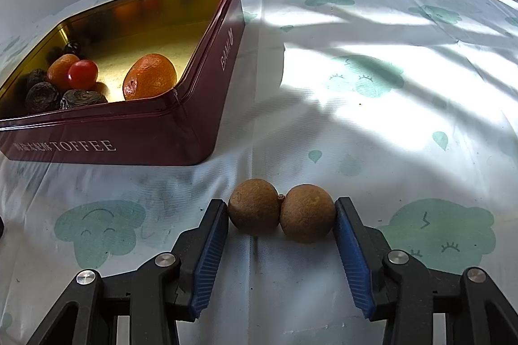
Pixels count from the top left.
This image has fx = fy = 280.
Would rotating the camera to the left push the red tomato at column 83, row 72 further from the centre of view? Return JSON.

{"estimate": "no"}

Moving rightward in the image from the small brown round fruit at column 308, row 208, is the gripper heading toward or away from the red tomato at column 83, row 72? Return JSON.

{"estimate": "away from"}

